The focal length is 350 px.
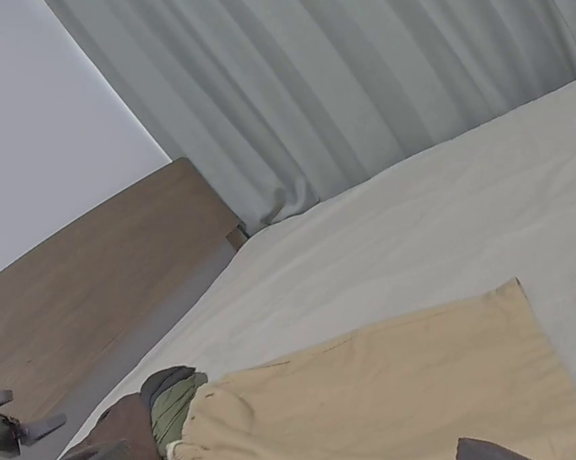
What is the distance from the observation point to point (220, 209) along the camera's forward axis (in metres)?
1.511

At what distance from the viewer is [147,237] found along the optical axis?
1.243 m

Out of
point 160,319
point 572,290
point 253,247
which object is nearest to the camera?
point 572,290

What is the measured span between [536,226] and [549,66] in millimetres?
763

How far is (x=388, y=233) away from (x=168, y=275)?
852 millimetres

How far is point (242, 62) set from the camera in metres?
1.196

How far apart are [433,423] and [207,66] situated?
1342mm

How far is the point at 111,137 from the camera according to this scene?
136.5 centimetres

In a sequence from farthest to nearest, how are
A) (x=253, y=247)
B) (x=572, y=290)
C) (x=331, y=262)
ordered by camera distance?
(x=253, y=247), (x=331, y=262), (x=572, y=290)

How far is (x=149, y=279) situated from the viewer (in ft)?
3.870

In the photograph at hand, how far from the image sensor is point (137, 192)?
1299mm

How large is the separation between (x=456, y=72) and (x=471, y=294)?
820 millimetres

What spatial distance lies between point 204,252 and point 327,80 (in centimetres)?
78.1

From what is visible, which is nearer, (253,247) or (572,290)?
(572,290)

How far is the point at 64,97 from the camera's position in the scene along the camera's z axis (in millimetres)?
1272

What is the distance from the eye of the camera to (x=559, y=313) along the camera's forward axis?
0.268 metres

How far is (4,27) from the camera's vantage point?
3.771ft

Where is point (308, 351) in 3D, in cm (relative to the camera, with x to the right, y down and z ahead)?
(2.9, 17.5, 48.8)

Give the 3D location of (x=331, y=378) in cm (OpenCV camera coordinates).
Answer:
(5.1, 17.1, 38.2)

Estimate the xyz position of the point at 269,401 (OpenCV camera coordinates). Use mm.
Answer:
(-24, 214, 409)

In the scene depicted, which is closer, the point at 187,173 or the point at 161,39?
the point at 161,39

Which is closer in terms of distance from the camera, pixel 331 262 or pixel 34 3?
pixel 331 262

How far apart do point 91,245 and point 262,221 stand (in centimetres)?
67.4
